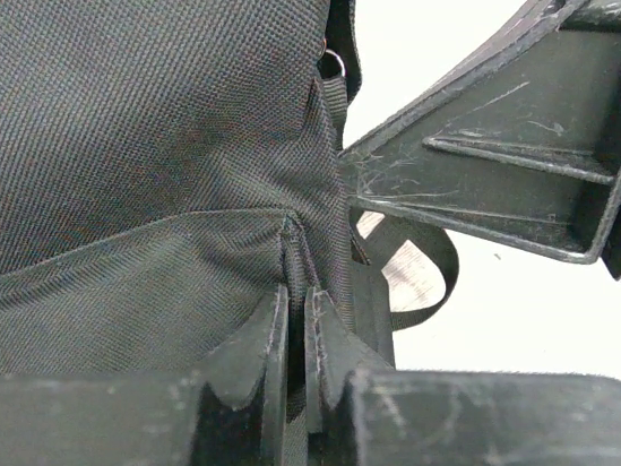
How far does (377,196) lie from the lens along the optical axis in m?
0.155

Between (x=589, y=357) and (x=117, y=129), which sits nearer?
(x=117, y=129)

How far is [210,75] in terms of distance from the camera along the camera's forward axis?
11.5 cm

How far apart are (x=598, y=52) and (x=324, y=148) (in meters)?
0.073

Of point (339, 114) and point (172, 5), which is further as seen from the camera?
point (339, 114)

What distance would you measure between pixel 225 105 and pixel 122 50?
2.7 cm

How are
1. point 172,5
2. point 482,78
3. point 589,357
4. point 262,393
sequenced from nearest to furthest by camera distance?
point 262,393
point 172,5
point 482,78
point 589,357

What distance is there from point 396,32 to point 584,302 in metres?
0.283

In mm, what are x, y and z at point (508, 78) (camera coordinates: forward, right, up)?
(130, 52, 41)

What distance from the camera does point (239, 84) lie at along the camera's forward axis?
0.391ft

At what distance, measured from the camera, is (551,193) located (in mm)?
141

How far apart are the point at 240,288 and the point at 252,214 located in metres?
0.026

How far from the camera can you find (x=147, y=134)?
12.3cm

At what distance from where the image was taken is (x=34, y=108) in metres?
0.117

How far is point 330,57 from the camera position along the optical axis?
13.1 centimetres

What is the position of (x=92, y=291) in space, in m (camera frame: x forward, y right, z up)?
(0.155, -0.070, -0.019)

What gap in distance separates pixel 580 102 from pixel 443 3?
0.386m

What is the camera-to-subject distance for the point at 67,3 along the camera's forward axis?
0.110 m

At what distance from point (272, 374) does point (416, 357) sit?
281 millimetres

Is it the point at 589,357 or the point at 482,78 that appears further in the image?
the point at 589,357

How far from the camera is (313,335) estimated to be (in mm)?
105

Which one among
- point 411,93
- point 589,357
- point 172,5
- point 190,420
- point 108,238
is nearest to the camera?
point 190,420

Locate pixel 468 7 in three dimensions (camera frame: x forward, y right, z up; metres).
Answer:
(0.463, 0.149, 0.212)
